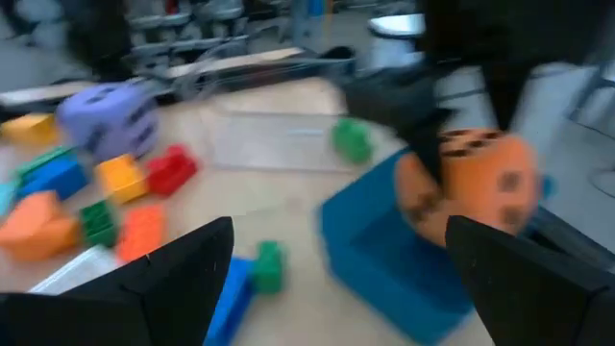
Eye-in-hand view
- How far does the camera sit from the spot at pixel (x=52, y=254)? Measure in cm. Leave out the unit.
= 29.0
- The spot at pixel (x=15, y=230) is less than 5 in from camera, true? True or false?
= false
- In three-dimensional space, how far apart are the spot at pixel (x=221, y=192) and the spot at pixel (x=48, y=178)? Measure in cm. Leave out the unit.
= 18.6
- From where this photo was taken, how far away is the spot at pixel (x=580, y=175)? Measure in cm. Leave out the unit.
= 168.2
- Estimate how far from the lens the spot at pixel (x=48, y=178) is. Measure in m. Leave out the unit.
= 0.336
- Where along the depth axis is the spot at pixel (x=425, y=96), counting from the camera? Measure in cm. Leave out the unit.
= 16.5
